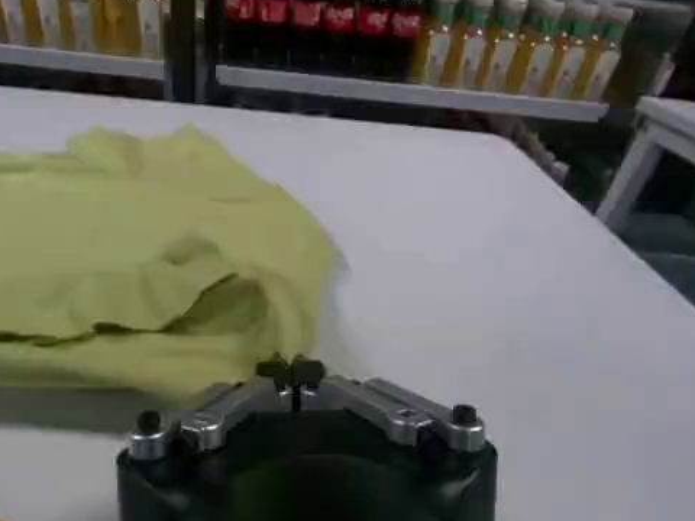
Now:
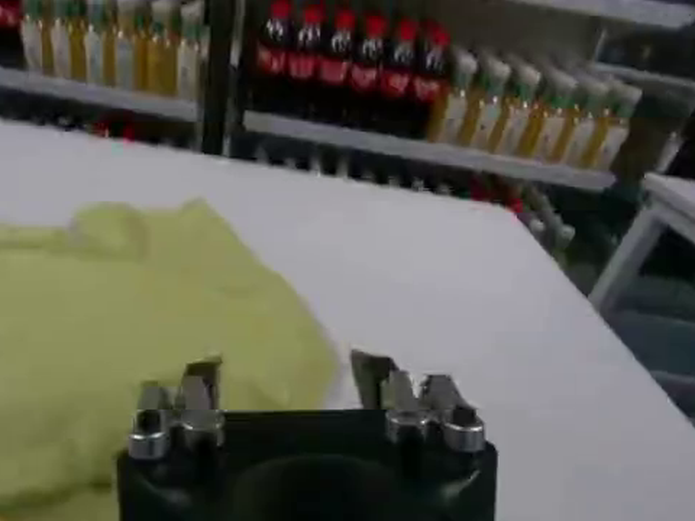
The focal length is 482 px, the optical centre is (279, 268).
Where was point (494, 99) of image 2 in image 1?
[478, 31]
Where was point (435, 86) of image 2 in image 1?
[415, 21]
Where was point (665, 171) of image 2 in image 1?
[660, 94]
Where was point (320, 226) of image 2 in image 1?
[304, 165]
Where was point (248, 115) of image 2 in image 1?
[220, 69]
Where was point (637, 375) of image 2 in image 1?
[659, 291]
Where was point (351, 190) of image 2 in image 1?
[339, 127]
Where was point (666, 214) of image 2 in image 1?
[664, 137]
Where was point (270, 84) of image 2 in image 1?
[240, 32]
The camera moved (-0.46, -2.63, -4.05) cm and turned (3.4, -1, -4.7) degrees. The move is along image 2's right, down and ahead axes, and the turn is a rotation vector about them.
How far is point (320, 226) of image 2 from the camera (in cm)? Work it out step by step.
Same point in image 1: (304, 165)
Lens distortion: small
Without the rotation = (304, 165) rotated by (-3.4, 1, 4.7) degrees = (319, 197)
Shift in y = 197 - 226 = -29 px
Pixels from centre = 197 - 268 = -71 px
Depth = (focal length * move down - pixels from centre * move ahead) / shift = (482 * (-2.63) - (-71) * (-4.05)) / (-29) = (-1267.66 - 287.55) / (-29) = -1555.21 / (-29) = 53.6 cm
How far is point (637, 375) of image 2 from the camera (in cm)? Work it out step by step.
Same point in image 1: (659, 291)
Lens distortion: small
Without the rotation = (659, 291) rotated by (-3.4, 1, 4.7) degrees = (671, 352)
Shift in x = 671 - 637 = 34 px
Pixels from centre = 671 - 279 = 392 px
Depth = (focal length * move right - pixels from centre * move ahead) / shift = (482 * (-0.46) - 392 * (-4.05)) / 34 = (-221.72 - (-1587.6)) / 34 = 1365.88 / 34 = 40.2 cm
